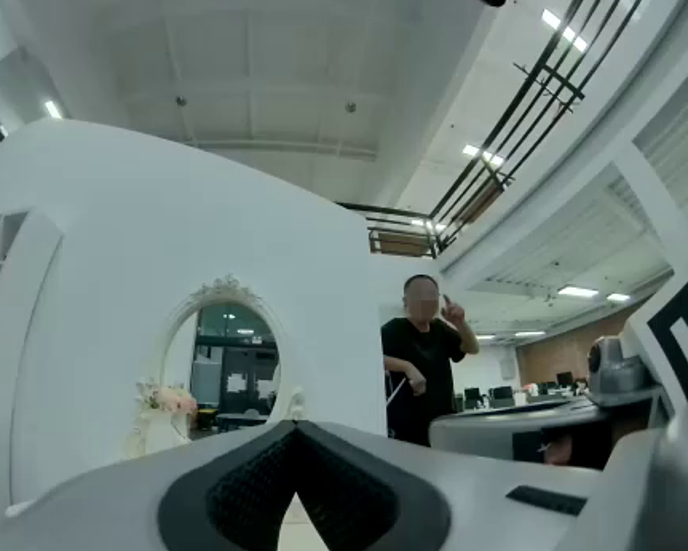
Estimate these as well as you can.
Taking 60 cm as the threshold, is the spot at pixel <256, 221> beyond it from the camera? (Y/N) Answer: Y
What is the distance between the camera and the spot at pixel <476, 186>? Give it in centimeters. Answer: 324.8 cm
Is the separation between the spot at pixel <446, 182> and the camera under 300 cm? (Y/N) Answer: N
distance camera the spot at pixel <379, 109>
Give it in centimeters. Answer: 418.0 cm
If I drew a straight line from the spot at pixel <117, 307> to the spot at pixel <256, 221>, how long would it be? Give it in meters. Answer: 0.733 m
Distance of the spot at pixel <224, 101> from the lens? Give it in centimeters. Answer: 357.7 cm
